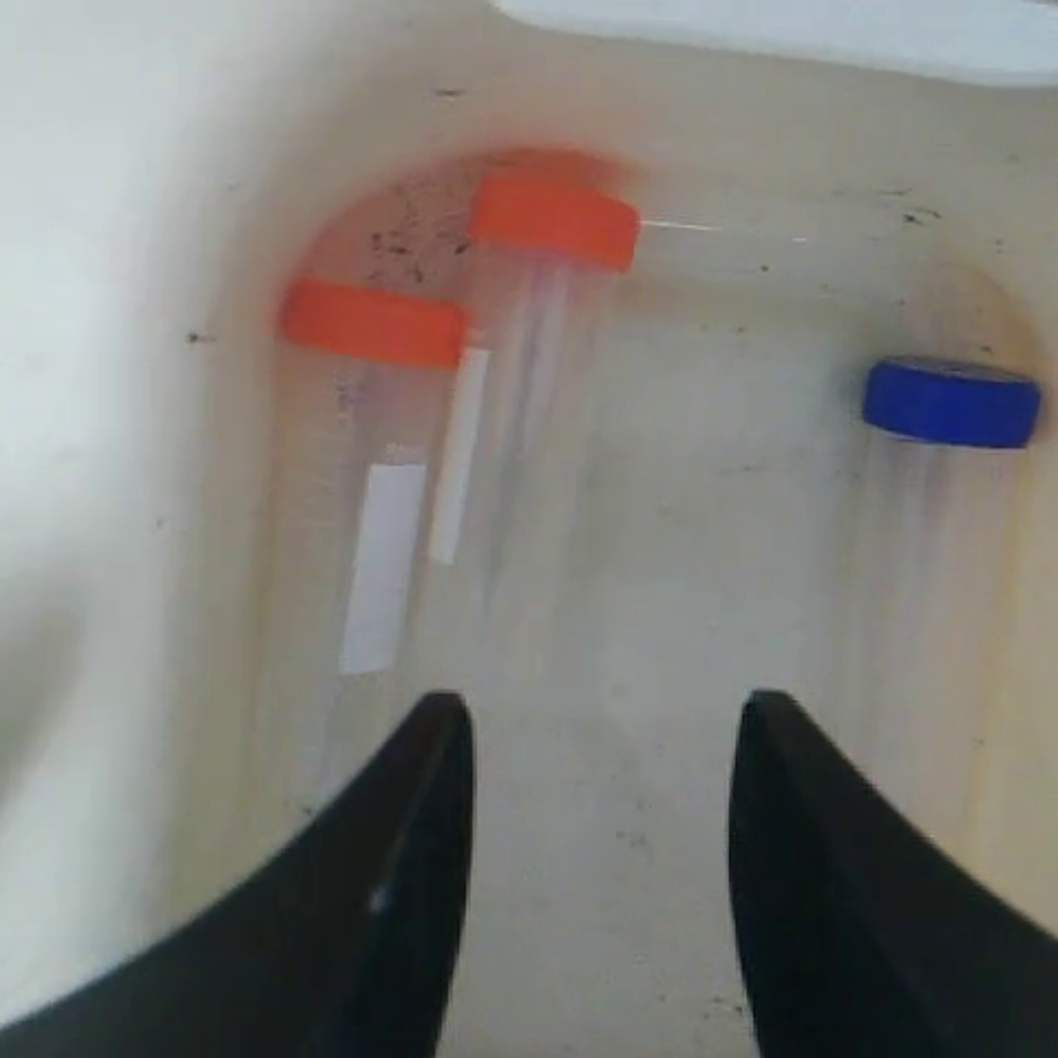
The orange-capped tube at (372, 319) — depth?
The camera is separated from the orange-capped tube at (372, 319) by 21.4 cm.
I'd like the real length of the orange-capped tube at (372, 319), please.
The length of the orange-capped tube at (372, 319) is about 12.2 cm.
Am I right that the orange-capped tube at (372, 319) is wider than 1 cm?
Yes.
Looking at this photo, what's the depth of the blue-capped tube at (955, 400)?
Relative to the camera, the blue-capped tube at (955, 400) sits at a depth of 21.7 cm.
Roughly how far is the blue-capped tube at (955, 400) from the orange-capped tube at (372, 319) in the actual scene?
The blue-capped tube at (955, 400) and the orange-capped tube at (372, 319) are 11.6 cm apart.
